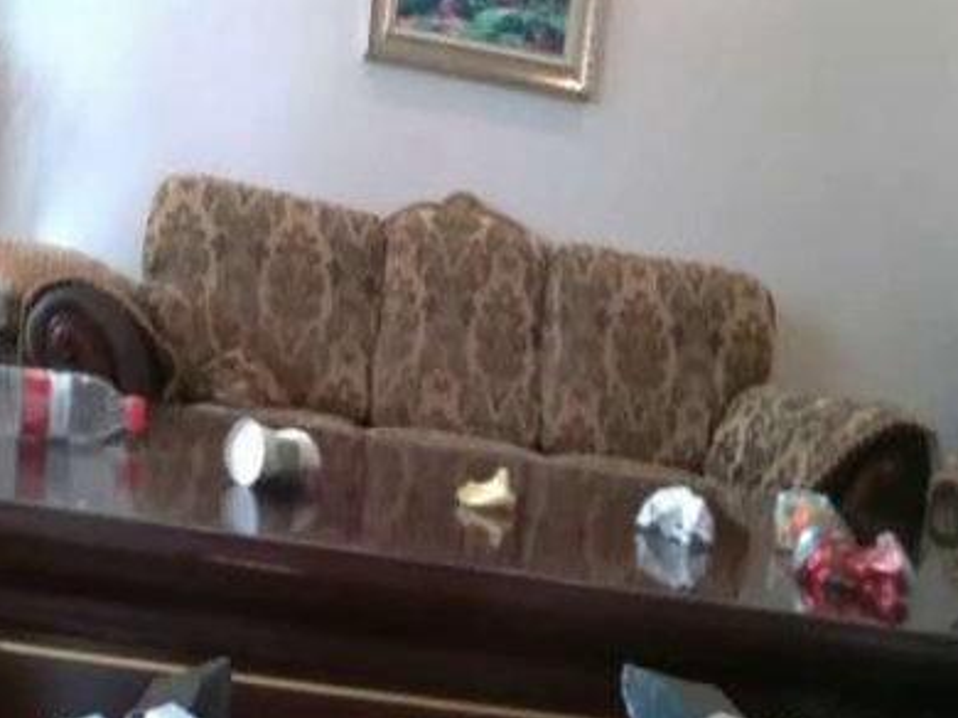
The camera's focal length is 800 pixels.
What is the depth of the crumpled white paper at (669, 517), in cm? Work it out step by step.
Actual size ≈ 8.8 cm
Edge pixels: (637, 517), (713, 517)
Apparent size = 713 - 637 = 76 px
Distance from the camera = focal length · actual size / apparent size = 800 · 8.8 / 76 = 92.6 cm
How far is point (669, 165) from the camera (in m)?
2.835
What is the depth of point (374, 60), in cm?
278.2
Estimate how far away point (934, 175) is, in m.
2.868
